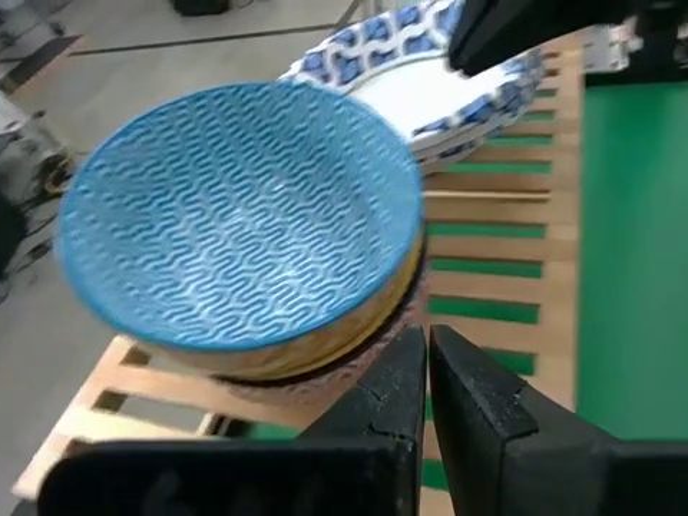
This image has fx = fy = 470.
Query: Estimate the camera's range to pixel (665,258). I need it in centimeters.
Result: 39.4
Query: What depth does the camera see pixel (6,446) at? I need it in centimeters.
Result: 155.3
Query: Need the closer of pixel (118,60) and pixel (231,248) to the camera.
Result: pixel (231,248)
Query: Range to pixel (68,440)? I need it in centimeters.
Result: 24.7
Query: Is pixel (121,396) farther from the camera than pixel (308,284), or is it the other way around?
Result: pixel (121,396)
